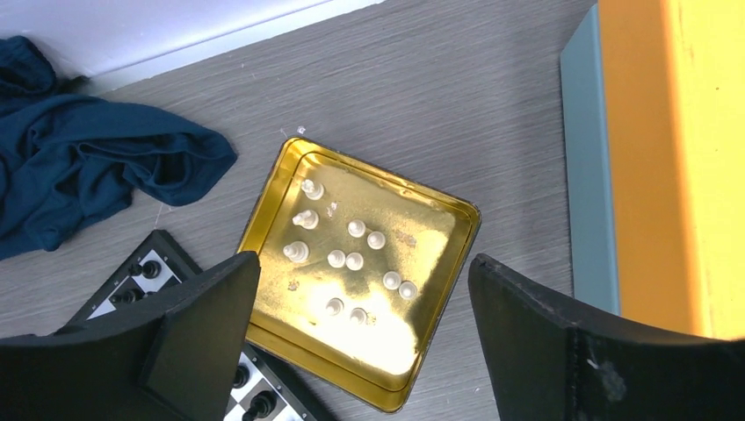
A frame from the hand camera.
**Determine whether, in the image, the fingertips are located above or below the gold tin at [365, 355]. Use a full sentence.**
In the image, the fingertips are above the gold tin at [365, 355].

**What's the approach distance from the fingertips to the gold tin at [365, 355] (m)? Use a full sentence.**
Along where the gripper points, the separation between its tips and the gold tin at [365, 355] is 0.037 metres.

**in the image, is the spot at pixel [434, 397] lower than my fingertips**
Yes.

